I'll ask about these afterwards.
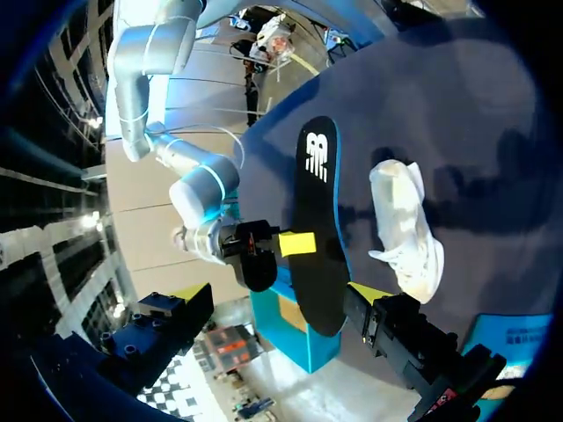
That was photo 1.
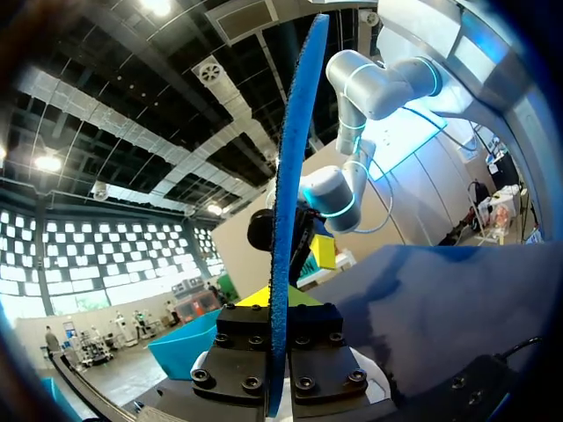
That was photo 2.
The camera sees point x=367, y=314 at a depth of 35.9 centimeters.
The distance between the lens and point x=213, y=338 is 34.4 centimeters.
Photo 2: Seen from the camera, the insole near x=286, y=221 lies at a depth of 6.3 centimeters.
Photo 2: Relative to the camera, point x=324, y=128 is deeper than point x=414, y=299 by 700.6 centimeters.
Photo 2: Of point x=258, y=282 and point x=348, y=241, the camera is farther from point x=258, y=282.
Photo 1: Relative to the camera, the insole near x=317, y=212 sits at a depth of 19.4 centimeters.
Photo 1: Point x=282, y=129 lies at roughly 62.1 centimeters from the camera.
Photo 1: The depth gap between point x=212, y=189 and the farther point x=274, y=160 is 30.4 centimeters.
